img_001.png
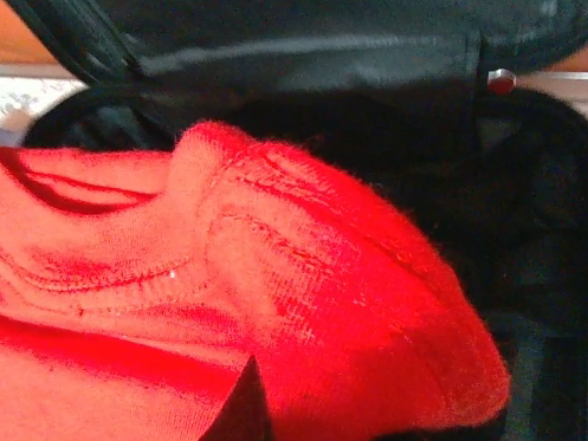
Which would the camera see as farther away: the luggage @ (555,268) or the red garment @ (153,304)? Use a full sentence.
Looking at the luggage @ (555,268) and the red garment @ (153,304), the one further back is the luggage.
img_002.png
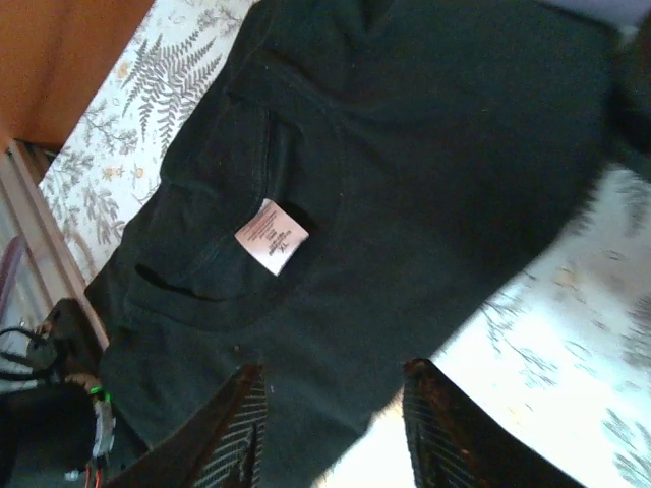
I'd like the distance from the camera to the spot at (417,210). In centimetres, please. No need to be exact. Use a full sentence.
The estimated depth of the spot at (417,210) from the camera is 20 cm.
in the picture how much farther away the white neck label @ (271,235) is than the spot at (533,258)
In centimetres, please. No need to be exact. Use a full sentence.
Taking the spot at (533,258) as the reference, the white neck label @ (271,235) is farther away by 5 cm.
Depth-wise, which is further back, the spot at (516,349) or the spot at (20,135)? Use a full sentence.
When the spot at (516,349) and the spot at (20,135) are compared by camera distance, the farther is the spot at (20,135).
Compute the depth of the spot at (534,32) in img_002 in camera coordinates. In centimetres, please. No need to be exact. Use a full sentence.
The spot at (534,32) in img_002 has a depth from the camera of 17 cm.
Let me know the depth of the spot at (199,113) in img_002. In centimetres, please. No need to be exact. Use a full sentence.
From where the picture was taken, the spot at (199,113) in img_002 is about 28 cm away.
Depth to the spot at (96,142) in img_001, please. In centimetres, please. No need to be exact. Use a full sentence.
Looking through the camera, the spot at (96,142) in img_001 is about 36 cm away.
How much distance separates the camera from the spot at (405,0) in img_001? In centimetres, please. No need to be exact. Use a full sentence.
In camera coordinates, the spot at (405,0) in img_001 has a depth of 24 cm.
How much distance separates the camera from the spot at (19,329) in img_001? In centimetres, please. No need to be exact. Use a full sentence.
The spot at (19,329) in img_001 has a depth from the camera of 18 cm.
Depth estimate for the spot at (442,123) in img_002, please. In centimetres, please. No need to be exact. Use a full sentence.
From where the picture was taken, the spot at (442,123) in img_002 is about 19 cm away.
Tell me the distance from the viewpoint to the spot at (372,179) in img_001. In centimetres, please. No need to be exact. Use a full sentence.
Measured from the camera, the spot at (372,179) in img_001 is 31 cm away.
